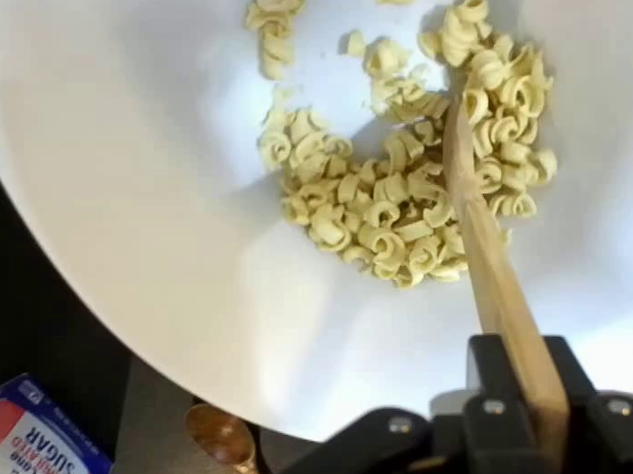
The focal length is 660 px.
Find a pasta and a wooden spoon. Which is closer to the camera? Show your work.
Pasta: pixel (369, 207), depth ≈ 29.1 cm
Wooden spoon: pixel (216, 428), depth ≈ 47.7 cm
Depths: 29.1 < 47.7
Answer: pasta
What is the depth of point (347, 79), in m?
0.284
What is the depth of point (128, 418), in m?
0.490
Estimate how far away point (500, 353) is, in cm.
15.2
